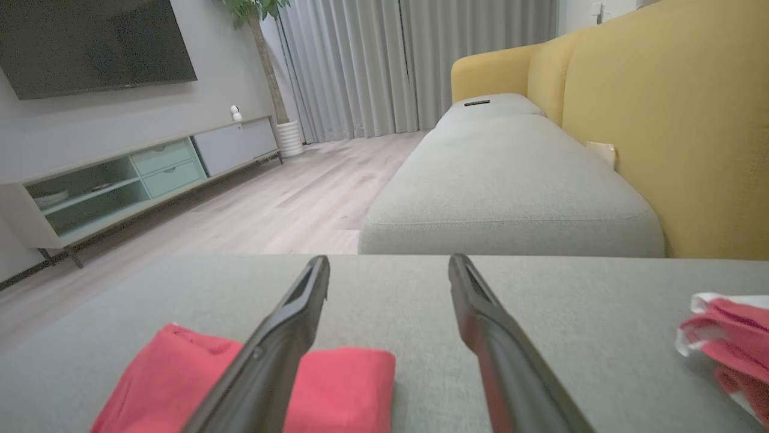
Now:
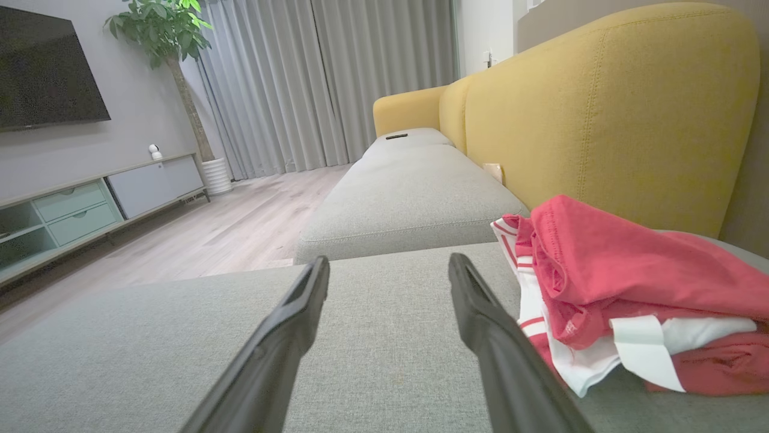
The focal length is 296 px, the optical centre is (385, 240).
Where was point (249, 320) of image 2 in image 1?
hidden
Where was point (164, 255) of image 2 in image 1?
[239, 214]
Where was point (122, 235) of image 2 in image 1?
[205, 191]
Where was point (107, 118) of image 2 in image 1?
[194, 78]
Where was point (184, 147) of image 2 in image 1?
[262, 109]
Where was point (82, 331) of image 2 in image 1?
[148, 306]
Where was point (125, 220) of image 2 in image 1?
[207, 177]
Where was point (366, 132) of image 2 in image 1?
[441, 96]
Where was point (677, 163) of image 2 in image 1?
out of view
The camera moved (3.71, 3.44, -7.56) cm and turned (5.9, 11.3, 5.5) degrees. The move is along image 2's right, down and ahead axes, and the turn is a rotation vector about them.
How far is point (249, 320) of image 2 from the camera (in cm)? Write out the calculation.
In image 1: hidden, so can't triangulate
Depth: about 33.4 cm
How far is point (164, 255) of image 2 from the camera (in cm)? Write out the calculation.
In image 1: (239, 214)
Lens distortion: small
Corrected for the turn = (239, 214) rotated by (-5.9, -11.3, -5.5) degrees = (157, 262)
Parallax in x = 157 - 164 = -7 px, too small to triangulate
Depth: about 174.4 cm
